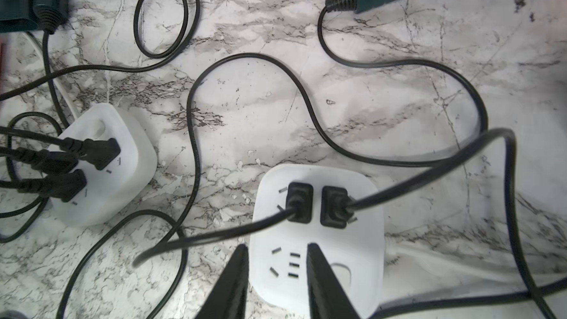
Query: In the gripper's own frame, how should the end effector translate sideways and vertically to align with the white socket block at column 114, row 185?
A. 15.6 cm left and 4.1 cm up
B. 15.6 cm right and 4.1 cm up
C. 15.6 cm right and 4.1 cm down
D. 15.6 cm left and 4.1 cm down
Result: D. 15.6 cm left and 4.1 cm down
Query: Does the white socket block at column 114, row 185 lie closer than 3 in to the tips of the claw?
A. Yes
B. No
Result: B. No
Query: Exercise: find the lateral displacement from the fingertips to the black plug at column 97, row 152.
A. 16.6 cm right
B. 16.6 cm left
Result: B. 16.6 cm left
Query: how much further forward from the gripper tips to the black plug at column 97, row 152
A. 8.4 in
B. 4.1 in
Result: B. 4.1 in
